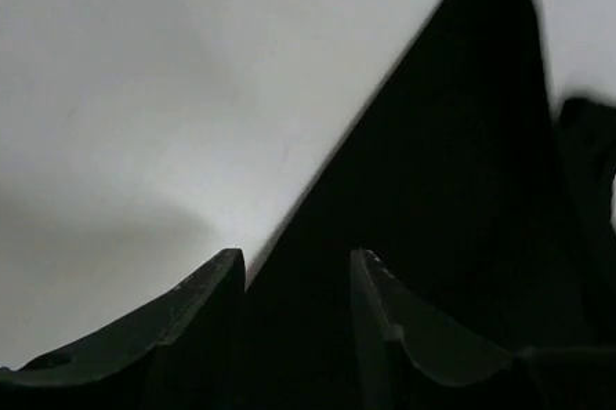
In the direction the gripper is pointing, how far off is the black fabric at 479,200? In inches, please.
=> 3.5 inches.
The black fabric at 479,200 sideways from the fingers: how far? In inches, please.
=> 3.5 inches to the right.
